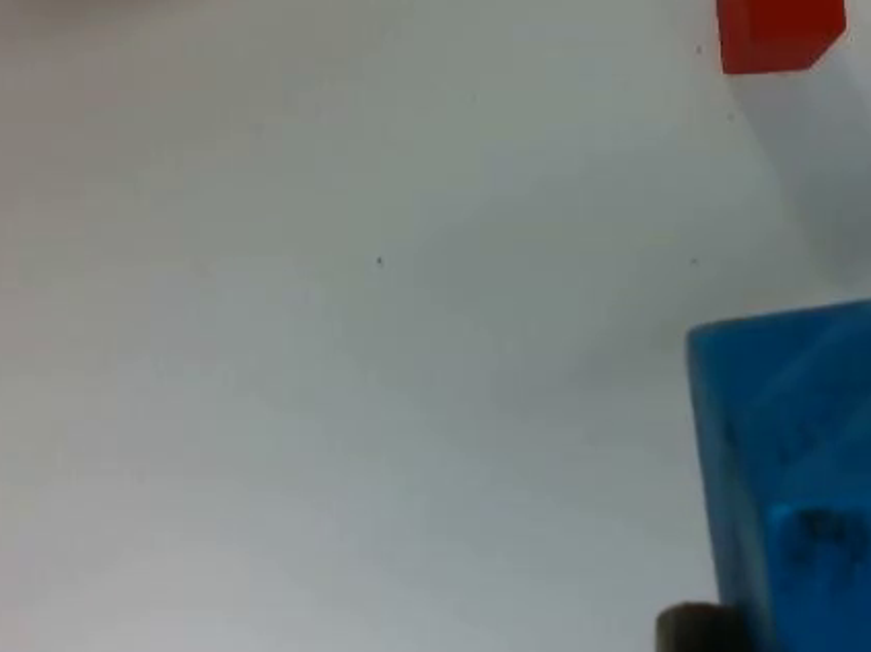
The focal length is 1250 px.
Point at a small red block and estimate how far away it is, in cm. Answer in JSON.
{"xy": [781, 11], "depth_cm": 35.6}
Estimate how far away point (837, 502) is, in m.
0.088
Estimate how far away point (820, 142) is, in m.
0.381
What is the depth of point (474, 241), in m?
0.360
